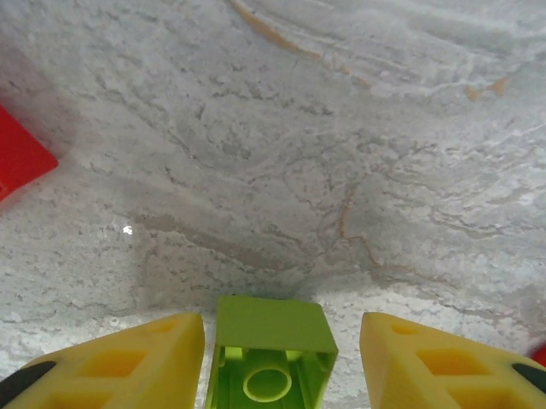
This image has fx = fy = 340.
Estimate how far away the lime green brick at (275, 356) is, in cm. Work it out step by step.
Physical span ≈ 3.1 cm
Opposite edges: (214, 351), (335, 362)
Apparent span = √((335 - 214)² + (362 - 351)²) = 121 px
Distance = focal length · physical span / apparent span = 340 · 3.1 / 121 = 8.7 cm
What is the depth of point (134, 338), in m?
0.07
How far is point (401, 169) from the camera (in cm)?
9.5
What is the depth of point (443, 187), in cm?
9.9
